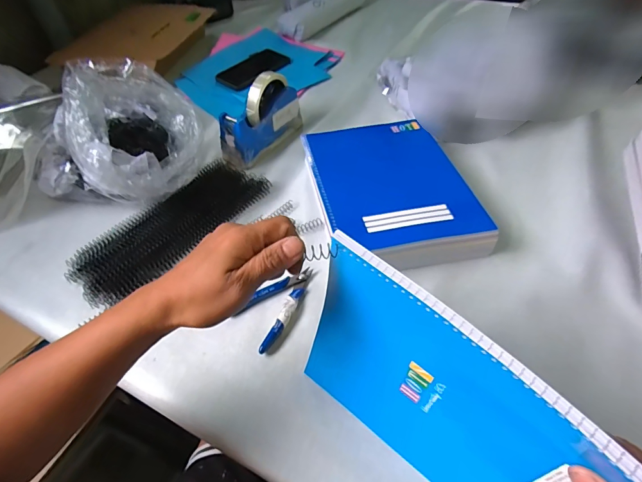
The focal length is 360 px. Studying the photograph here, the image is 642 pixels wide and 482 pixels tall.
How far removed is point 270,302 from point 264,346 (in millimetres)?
59

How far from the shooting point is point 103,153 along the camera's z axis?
0.449 m

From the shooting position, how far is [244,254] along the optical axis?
25.1 centimetres

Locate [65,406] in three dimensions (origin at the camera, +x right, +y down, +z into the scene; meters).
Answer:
(-0.181, 0.117, 0.241)

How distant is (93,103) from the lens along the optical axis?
44.7cm

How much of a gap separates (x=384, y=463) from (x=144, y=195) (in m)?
0.413

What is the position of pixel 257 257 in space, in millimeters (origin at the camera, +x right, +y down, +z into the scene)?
(-46, 12, 255)

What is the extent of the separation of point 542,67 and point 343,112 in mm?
416

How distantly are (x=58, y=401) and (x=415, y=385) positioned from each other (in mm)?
265

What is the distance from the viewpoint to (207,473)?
49.0cm

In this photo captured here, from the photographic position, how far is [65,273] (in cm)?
44.6

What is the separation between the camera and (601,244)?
509 mm

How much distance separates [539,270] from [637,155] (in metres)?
0.211

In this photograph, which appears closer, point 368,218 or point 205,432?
point 205,432

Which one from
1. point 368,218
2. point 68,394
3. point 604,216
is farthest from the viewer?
point 604,216

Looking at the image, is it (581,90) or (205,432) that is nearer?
(205,432)

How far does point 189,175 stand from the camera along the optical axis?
530mm

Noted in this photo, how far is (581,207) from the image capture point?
552 mm

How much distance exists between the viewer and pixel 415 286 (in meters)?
0.241

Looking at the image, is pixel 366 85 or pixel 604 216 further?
pixel 366 85

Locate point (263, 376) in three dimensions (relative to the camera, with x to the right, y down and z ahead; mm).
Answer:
(-64, 147, 391)

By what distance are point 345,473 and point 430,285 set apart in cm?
23.6

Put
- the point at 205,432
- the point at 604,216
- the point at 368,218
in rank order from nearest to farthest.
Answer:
the point at 205,432 → the point at 368,218 → the point at 604,216
